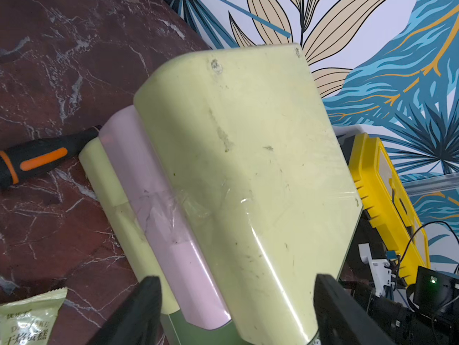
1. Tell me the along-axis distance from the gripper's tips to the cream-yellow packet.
about 2.6 inches
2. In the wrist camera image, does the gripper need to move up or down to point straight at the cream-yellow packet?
down
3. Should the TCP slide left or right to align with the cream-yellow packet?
left
